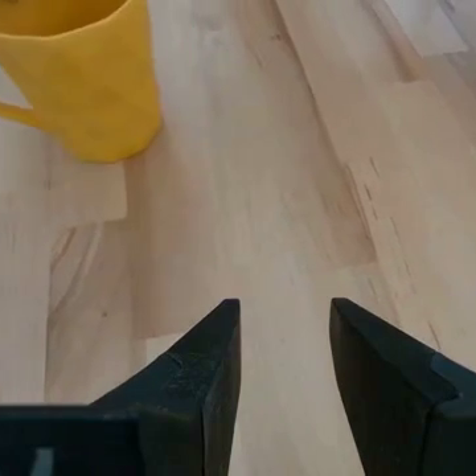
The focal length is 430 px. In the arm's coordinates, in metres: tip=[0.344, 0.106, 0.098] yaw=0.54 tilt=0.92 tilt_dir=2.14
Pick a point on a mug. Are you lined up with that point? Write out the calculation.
Mug: at (69, 46)
Spot straight below the gripper: (279, 403)
Error right in the image: about -0.096 m
Error up in the image: about 0.144 m
Image right, in the arm's axes = (cos(yaw), sin(yaw)) = (cos(0.54), sin(0.54)) = (0.858, 0.514)
Image up, in the arm's axes = (-sin(yaw), cos(yaw)) = (-0.514, 0.858)
Move = error right * image right + error up * image up = -0.096 * (0.858, 0.514) + 0.144 * (-0.514, 0.858) = (-0.156, 0.074) m
New position = tip + move = (0.344, 0.106) + (-0.156, 0.074) = (0.188, 0.180) m
Length of the move = sqrt((-0.156)^2 + 0.074^2) = 0.173 m
Lined up (within 0.02 m)? 0.173 >= 0.02, so no
